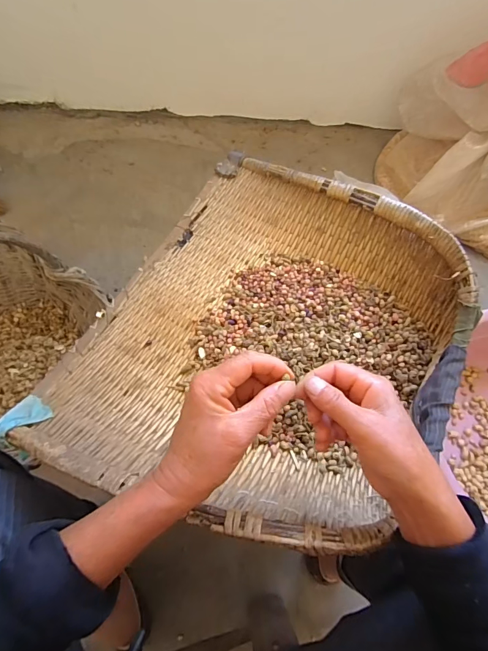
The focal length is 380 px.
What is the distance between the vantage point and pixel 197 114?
1176mm

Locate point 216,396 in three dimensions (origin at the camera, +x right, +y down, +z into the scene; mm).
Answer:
(-19, 50, 278)

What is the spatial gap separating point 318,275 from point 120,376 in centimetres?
32.1

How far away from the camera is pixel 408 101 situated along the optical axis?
3.282 ft

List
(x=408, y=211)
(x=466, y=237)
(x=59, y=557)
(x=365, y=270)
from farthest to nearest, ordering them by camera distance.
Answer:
(x=466, y=237), (x=365, y=270), (x=408, y=211), (x=59, y=557)

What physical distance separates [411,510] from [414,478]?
2.7cm

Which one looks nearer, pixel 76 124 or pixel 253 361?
pixel 253 361

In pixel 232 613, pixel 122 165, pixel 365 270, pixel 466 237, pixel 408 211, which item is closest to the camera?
pixel 408 211

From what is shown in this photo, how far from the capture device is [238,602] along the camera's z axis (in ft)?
2.372

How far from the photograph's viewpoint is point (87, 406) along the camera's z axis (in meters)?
0.488

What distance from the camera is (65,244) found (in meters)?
1.004

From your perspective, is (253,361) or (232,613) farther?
(232,613)

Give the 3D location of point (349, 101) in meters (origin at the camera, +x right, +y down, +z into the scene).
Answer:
(0.338, -0.716, 1.127)

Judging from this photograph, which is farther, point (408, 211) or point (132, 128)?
point (132, 128)

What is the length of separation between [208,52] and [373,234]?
95.1 cm

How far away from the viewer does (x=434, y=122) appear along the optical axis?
97.6 centimetres

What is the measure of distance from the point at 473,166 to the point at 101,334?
37.50 inches

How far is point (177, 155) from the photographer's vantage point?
3.710ft

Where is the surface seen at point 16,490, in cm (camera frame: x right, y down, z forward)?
(-26.5, 19.2, 47.7)

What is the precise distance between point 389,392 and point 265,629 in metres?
0.528

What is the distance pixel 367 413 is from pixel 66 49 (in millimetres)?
1357

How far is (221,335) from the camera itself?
1.753ft

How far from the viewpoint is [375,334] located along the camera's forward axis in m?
0.538
